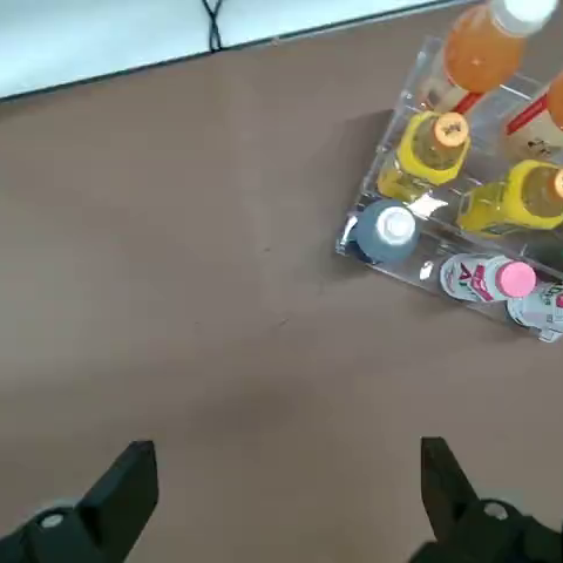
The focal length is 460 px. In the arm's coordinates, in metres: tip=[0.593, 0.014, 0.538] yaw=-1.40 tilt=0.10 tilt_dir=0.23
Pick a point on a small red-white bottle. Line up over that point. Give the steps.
Small red-white bottle: pixel (482, 278)
Spot straight below the gripper: (316, 314)
Error right in the picture ≈ 0.196 m
Error up in the picture ≈ 0.053 m
Picture right, in the arm's axes = (cos(yaw), sin(yaw)) = (cos(-1.40), sin(-1.40)) = (0.170, -0.985)
Picture up, in the arm's axes = (-sin(yaw), cos(yaw)) = (0.985, 0.170)
Move = error right × picture right + error up × picture up = 0.196 × (0.170, -0.985) + 0.053 × (0.985, 0.170) = (0.086, -0.184) m
Target = tip + move = (0.593, 0.014) + (0.086, -0.184) = (0.679, -0.170) m
Length of the move = √(0.086² + (-0.184)²) = 0.203 m
Lined up to begin with (within 0.02 m)? 0.203 ≥ 0.02, so no
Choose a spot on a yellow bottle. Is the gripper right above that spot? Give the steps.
Yellow bottle: pixel (531, 198)
Spot straight below the gripper: (316, 314)
Error right in the picture ≈ 0.195 m
Error up in the picture ≈ 0.125 m
Picture right, in the arm's axes = (cos(yaw), sin(yaw)) = (cos(-1.40), sin(-1.40)) = (0.170, -0.985)
Picture up, in the arm's axes = (-sin(yaw), cos(yaw)) = (0.985, 0.170)
Move = error right × picture right + error up × picture up = 0.195 × (0.170, -0.985) + 0.125 × (0.985, 0.170) = (0.156, -0.171) m
Target = tip + move = (0.593, 0.014) + (0.156, -0.171) = (0.749, -0.157) m
Length of the move = √(0.156² + (-0.171)²) = 0.231 m
Lined up (within 0.02 m)? 0.231 ≥ 0.02, so no
